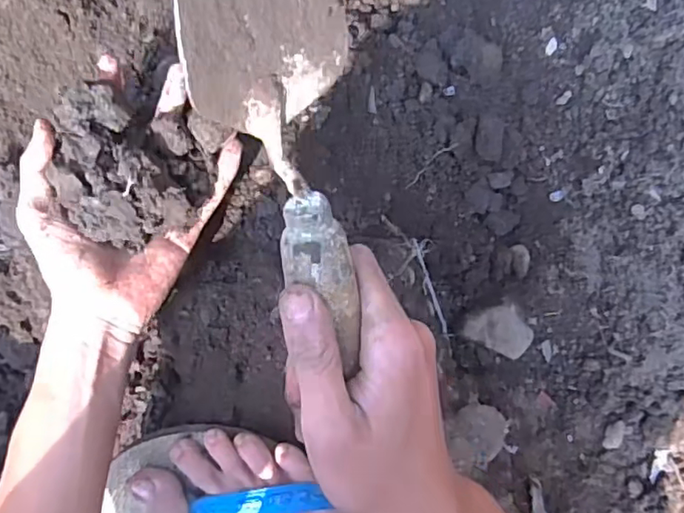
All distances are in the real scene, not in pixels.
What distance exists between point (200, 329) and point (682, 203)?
0.395m

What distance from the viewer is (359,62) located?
501mm

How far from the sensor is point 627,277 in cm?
51.7

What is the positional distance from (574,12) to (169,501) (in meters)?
0.491

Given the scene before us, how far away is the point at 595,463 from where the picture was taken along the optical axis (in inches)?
21.87

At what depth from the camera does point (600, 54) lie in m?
0.499

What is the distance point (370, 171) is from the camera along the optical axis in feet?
1.613

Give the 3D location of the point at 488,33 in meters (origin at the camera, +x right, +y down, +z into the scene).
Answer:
(0.129, -0.197, 0.525)

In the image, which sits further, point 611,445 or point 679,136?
point 611,445

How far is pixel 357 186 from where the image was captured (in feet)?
1.566

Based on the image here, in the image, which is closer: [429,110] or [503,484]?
[503,484]

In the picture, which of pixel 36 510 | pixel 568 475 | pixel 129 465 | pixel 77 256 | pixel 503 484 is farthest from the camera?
pixel 568 475

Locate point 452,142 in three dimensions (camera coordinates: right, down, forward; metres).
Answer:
(0.096, -0.100, 0.522)

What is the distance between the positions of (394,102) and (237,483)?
0.336 m

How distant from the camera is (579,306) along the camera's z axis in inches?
21.44

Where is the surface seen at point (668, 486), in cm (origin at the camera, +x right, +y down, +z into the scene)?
(29.9, 21.2, 56.9)

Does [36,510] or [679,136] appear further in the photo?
[679,136]

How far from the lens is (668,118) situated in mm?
487

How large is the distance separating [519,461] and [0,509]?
1.266 feet

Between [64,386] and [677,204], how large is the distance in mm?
475

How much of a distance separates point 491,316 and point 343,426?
0.306 meters

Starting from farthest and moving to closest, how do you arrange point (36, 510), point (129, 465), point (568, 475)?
point (568, 475) → point (129, 465) → point (36, 510)

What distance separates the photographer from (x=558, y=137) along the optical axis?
0.533 m
